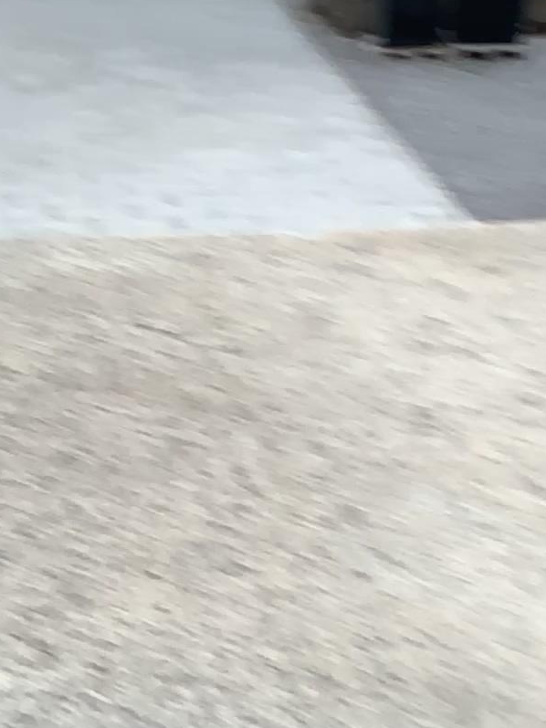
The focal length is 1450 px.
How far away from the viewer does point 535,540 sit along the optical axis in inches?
106

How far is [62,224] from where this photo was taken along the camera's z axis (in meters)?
4.05

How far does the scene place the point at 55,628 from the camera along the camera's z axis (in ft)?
7.74

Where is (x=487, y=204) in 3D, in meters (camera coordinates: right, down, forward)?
(0.65, -0.48, 4.50)

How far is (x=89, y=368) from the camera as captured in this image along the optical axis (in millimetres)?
3275

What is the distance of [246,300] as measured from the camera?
12.1 feet

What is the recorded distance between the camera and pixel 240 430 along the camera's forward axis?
3.04 metres

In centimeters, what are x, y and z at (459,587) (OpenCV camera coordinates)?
(33, 39, 253)

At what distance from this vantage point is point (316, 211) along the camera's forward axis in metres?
4.18

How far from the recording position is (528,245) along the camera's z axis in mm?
4068

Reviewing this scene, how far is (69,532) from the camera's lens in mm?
2635
